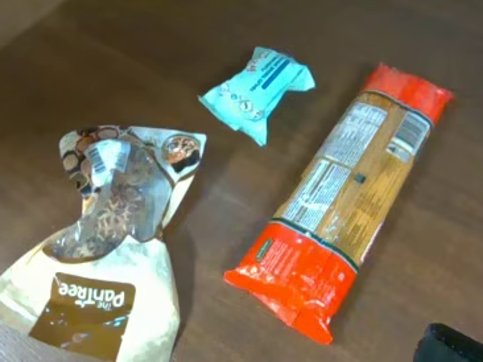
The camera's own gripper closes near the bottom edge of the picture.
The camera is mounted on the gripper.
[request] How far forward along the approach axis does the orange-red pasta packet at (297,268) sit relative to the gripper's fingertips?
[reply] roughly 0.217 m
[request] How far does the arm still need to advance before the fingertips are even with the beige snack bag at (83,295)?
[reply] roughly 0.205 m
[request] Advance the TCP 0.2 m along its approach direction: would it remain short of the teal packet at (242,101)? Write 1 for yes and 0 for no.
[reply] 1
[request] In this picture, the orange-red pasta packet at (297,268) is left of the gripper or right?
[reply] right
[request] Left or right: which way must the jaws travel to line up with the beige snack bag at (83,295)?
[reply] left
